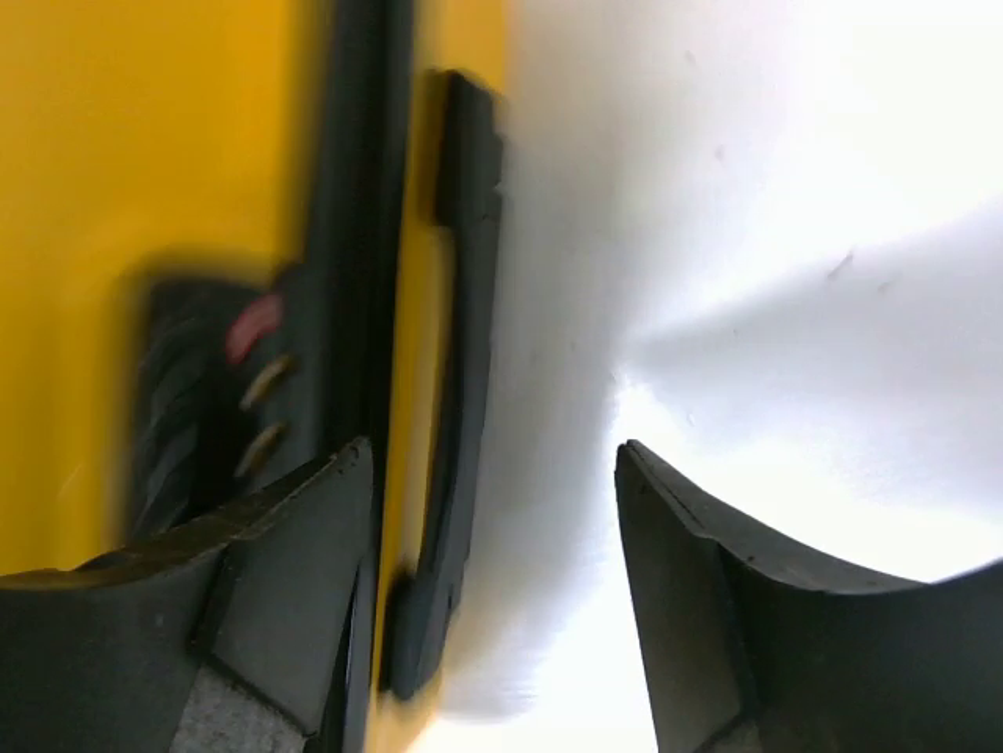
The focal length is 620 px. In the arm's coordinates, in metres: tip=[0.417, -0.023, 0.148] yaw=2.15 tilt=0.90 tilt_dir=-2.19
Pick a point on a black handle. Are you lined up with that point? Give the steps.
Black handle: pixel (464, 392)
Going straight down, the gripper lands at: (629, 401)
Offset right in the image ≈ -0.034 m
Offset up in the image ≈ 0.009 m
Image right, in the arm's axes = (cos(yaw), sin(yaw)) = (cos(2.15), sin(2.15)) = (-0.547, 0.837)
Image up, in the arm's axes = (-sin(yaw), cos(yaw)) = (-0.837, -0.547)
Move = offset right × image right + offset up × image up = -0.034 × (-0.547, 0.837) + 0.009 × (-0.837, -0.547) = (0.011, -0.033) m
Goal = tip + move = (0.417, -0.023) + (0.011, -0.033) = (0.428, -0.056) m
Distance to move = √(0.011² + (-0.033)²) = 0.035 m
Lined up (within 0.02 m)? 0.035 ≥ 0.02, so no
